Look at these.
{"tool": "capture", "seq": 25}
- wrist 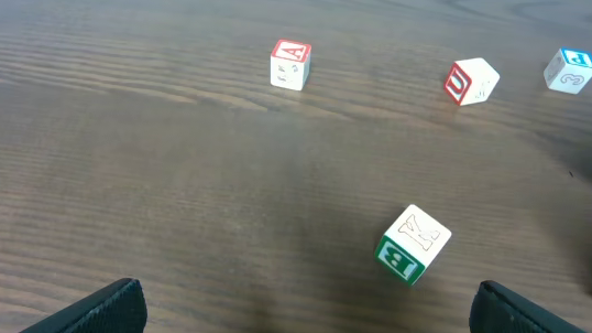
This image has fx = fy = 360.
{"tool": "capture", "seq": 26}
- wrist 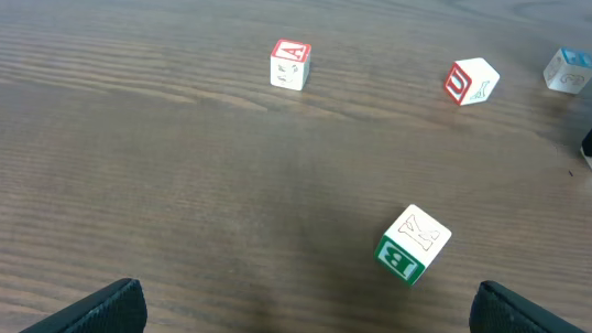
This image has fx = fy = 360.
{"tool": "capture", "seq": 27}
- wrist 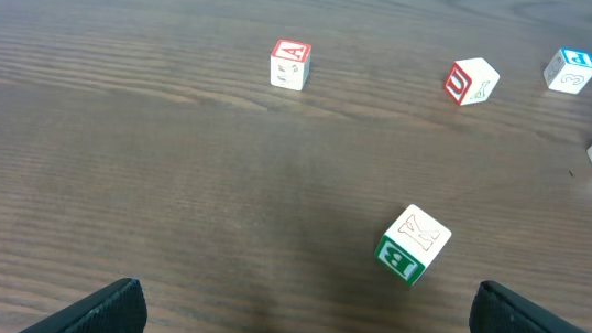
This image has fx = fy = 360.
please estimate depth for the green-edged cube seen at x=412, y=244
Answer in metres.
~0.203 metres.
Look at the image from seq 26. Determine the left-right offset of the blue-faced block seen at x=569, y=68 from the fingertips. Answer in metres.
0.255 metres right.
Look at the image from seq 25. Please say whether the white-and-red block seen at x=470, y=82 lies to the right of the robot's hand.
Yes.
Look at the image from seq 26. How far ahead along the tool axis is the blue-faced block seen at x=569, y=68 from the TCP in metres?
~0.281 metres.
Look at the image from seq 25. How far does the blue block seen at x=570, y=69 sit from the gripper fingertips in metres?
~0.380 metres.
